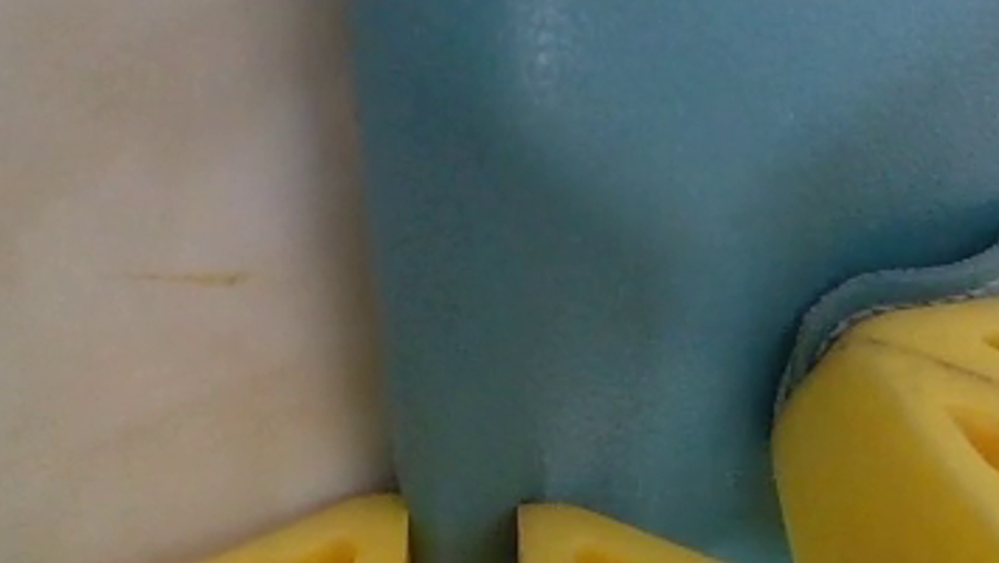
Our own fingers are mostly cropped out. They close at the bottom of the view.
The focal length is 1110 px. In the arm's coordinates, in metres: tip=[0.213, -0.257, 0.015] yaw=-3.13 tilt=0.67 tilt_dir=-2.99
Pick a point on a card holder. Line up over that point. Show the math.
Card holder: pixel (704, 170)
Where the gripper would land: (469, 554)
Offset right in the image ≈ 0.013 m
Offset up in the image ≈ 0.035 m
Image right, in the arm's axes = (cos(yaw), sin(yaw)) = (cos(-3.13), sin(-3.13)) = (-1.000, -0.012)
Image up, in the arm's axes = (-sin(yaw), cos(yaw)) = (0.012, -1.000)
Move = offset right · image right + offset up · image up = 0.013 · (-1.000, -0.012) + 0.035 · (0.012, -1.000) = (-0.013, -0.035) m
Goal = tip + move = (0.213, -0.257) + (-0.013, -0.035) = (0.200, -0.292) m
Distance to move = √((-0.013)² + (-0.035)²) = 0.037 m
Lined up already (within 0.02 m)? 0.037 ≥ 0.02, so no
